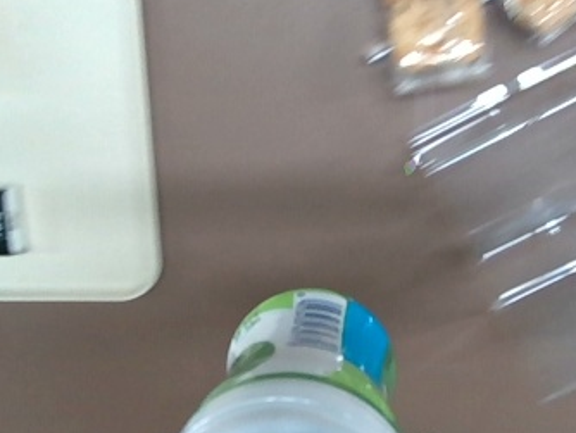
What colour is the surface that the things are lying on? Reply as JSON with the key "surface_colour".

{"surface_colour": "brown"}

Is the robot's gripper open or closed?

Can't tell; no clearly visible gripper

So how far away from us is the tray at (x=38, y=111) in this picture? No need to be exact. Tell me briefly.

53 cm or so.

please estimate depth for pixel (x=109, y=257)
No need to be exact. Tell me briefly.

The depth is 56 cm.

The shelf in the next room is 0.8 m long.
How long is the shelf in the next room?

The shelf in the next room is 0.8 m long.

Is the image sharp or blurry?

Somewhat blurry

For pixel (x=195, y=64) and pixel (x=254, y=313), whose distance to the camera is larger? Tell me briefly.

Pixel (x=195, y=64), it's more distant.

